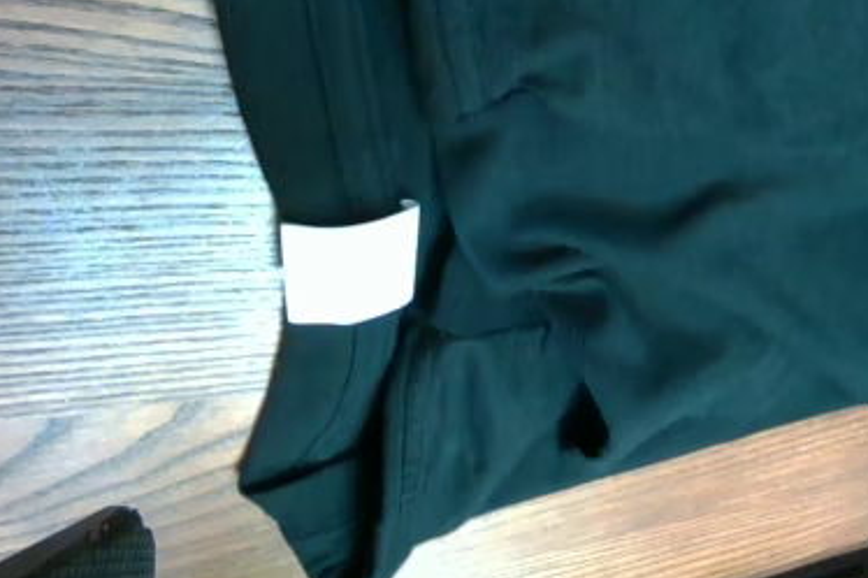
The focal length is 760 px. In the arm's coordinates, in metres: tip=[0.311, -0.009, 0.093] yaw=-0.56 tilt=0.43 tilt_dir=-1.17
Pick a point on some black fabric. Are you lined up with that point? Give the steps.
Black fabric: pixel (801, 117)
Going straight down, the gripper lands at: (352, 163)
Error right in the picture ≈ 0.111 m
Error up in the picture ≈ -0.001 m
Picture right, in the arm's axes = (cos(yaw), sin(yaw)) = (cos(-0.56), sin(-0.56)) = (0.847, -0.531)
Picture up, in the arm's axes = (-sin(yaw), cos(yaw)) = (0.531, 0.847)
Move = error right * picture right + error up * picture up = 0.111 * (0.847, -0.531) + (-0.001) * (0.531, 0.847) = (0.093, -0.060) m
Goal = tip + move = (0.311, -0.009) + (0.093, -0.060) = (0.404, -0.069) m
Length of the move = sqrt(0.093^2 + (-0.060)^2) = 0.111 m
Lined up (within 0.02 m)? 0.111 >= 0.02, so no
